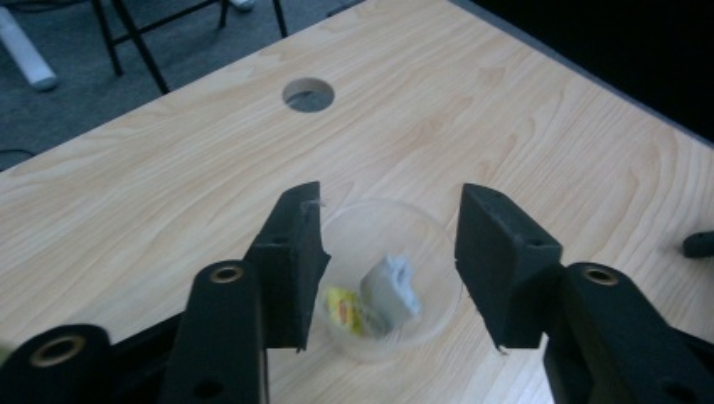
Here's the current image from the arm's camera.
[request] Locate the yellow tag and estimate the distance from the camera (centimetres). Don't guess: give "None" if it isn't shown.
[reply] 346,307, 23.3 cm
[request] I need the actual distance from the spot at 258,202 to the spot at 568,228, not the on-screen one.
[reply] 24.7 cm
